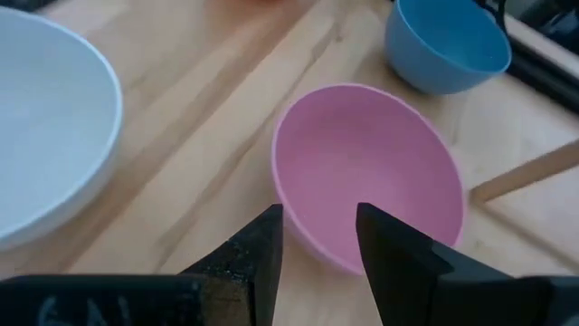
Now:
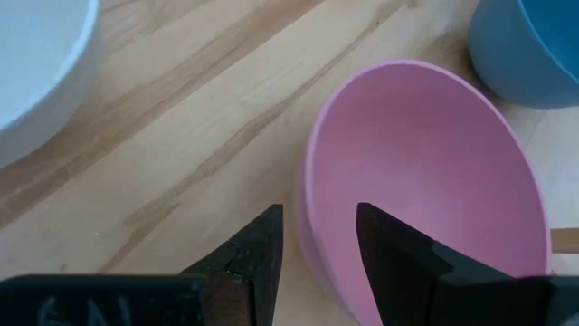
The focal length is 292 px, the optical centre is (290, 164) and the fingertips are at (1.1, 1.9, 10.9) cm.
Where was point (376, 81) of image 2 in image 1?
[315, 104]
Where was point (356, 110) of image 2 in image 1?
[308, 126]
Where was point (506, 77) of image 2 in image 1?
[421, 78]
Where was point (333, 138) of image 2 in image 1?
[292, 153]
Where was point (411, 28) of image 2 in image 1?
[342, 56]
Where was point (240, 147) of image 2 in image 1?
[228, 174]
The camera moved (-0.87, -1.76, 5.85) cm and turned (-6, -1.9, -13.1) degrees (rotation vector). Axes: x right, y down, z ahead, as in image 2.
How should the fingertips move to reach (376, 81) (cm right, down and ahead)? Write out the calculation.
In image 1: (315, 104)
Lens distortion: small
Corrected for the turn = (315, 104) rotated by (6, 1.9, 13.1) degrees = (342, 80)
Parallax in x = 342 - 376 = -34 px
Pixels from centre = 342 - 290 = 52 px
Depth = (focal length * move right - pixels from centre * move ahead) / parallax = (292 * (-0.87) - 52 * 5.85) / (-34) = (-254.04 - 304.2) / (-34) = -558.24 / (-34) = 16.4 cm
Right of the camera = (x - centre x) * depth / focal length = (376 - 290) * 16.4 / 292 = 4.8 cm
Down from the camera = (y - centre y) * depth / focal length = (81 - 164) * 16.4 / 292 = -4.7 cm
Offset = (right, down, depth) - fingertips = (4.8, -4.7, 16.4) - (1.1, 1.9, 10.9) = (3.7, -6.6, 5.5) cm
Between the fingers? no
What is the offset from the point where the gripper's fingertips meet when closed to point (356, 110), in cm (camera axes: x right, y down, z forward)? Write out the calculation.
In image 1: (308, 126)
Lens distortion: small
Corrected for the turn = (308, 126) rotated by (6, 1.9, 13.1) degrees = (330, 101)
Parallax in x = 330 - 356 = -26 px
Pixels from centre = 330 - 290 = 40 px
Depth = (focal length * move right - pixels from centre * move ahead) / parallax = (292 * (-0.87) - 40 * 5.85) / (-26) = (-254.04 - 234) / (-26) = -488.04 / (-26) = 18.8 cm
Right of the camera = (x - centre x) * depth / focal length = (356 - 290) * 18.8 / 292 = 4.2 cm
Down from the camera = (y - centre y) * depth / focal length = (110 - 164) * 18.8 / 292 = -3.5 cm
Offset = (right, down, depth) - fingertips = (4.2, -3.5, 18.8) - (1.1, 1.9, 10.9) = (3.1, -5.4, 7.9) cm
Between the fingers? no
